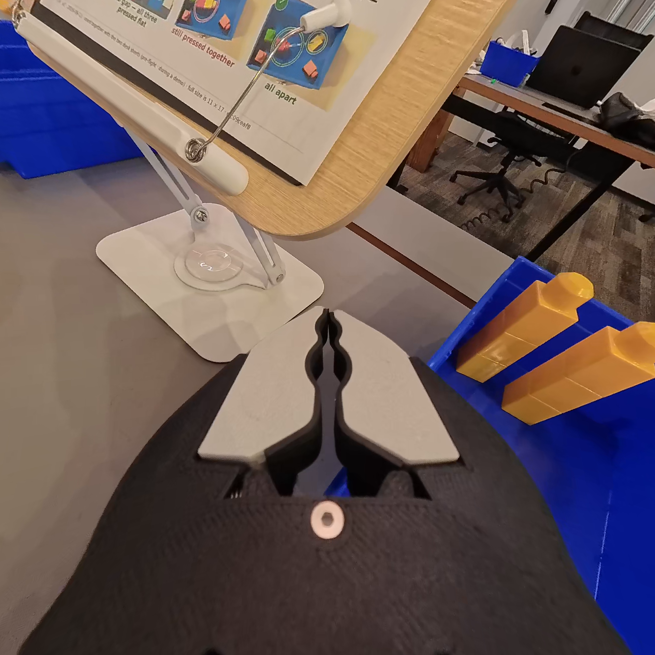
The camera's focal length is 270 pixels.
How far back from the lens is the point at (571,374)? 219 mm.
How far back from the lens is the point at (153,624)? 39 mm.
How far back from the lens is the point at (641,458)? 253 mm.
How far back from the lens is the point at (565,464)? 260 mm.
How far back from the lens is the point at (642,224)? 2807 mm.
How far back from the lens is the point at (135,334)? 260 mm.
